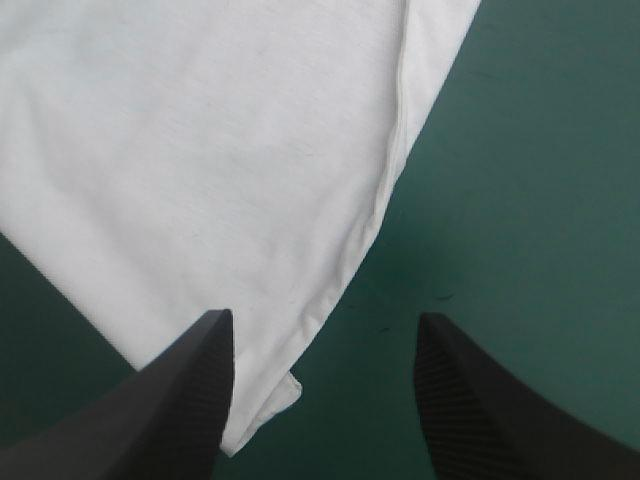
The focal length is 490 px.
Question: quick one: wrist camera frame, up or down for the fingers to point at the white fabric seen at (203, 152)
Answer: up

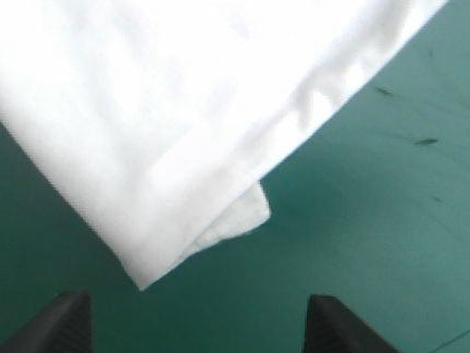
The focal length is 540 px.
Question: quick one: wrist camera frame, up or down for the fingers to point at the white fabric seen at (155, 80)
Answer: up

